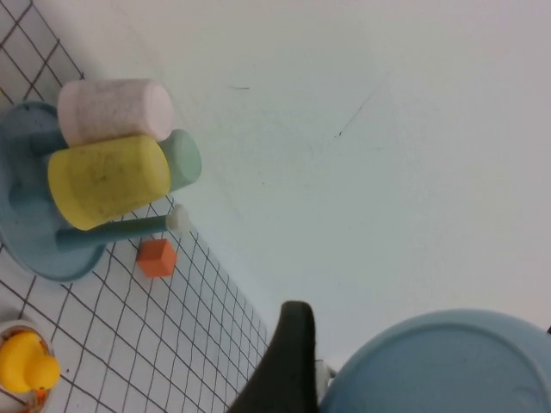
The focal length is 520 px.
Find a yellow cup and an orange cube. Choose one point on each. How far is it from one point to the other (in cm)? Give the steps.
Yellow cup: pixel (100, 181), depth ≈ 49.0 cm
Orange cube: pixel (156, 258), depth ≈ 72.8 cm
Offset in the image plane ≈ 9.4 cm
Depth offset = 72.8 - 49.0 = 23.8 cm
Straight-line distance = √(offset in the image plane² + depth offset²) = √(9.4² + 23.8²) = 25.6 cm
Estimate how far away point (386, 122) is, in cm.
73.3
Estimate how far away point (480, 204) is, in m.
0.82
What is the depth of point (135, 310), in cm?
70.9
